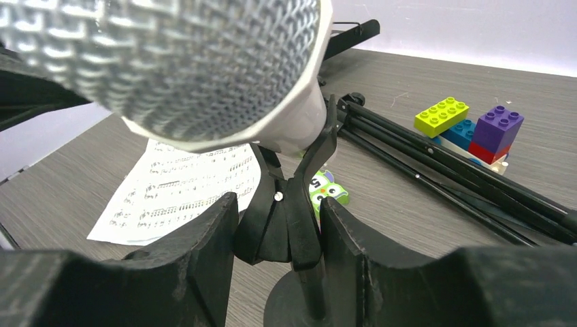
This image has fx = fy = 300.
If this picture were rotated 90 degrees clockwise, which of the small green owl tile near 323,187 or the white microphone near 201,67 would be further left? The small green owl tile.
Assuming x increases rightward, does the white microphone near 201,67 have a smaller x-coordinate than the image's centre pixel? Yes.
If a gradient fades the image to black at its top edge, which of the white microphone near 201,67 or the small green owl tile near 323,187 would be dimmed more? The white microphone.
Of the white microphone near 201,67 or the small green owl tile near 323,187, which would a right-moving sweep hit last? The small green owl tile.
